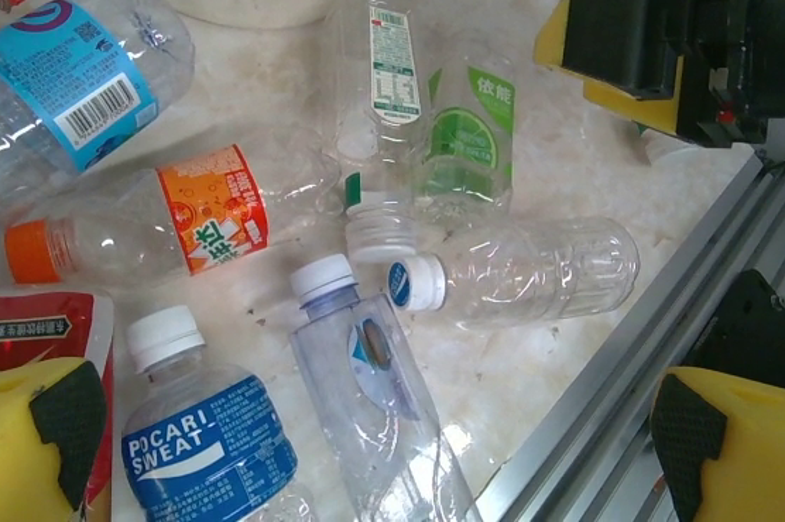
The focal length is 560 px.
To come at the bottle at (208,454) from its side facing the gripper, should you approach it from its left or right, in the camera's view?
right
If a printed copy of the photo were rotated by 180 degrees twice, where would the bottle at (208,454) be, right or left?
left
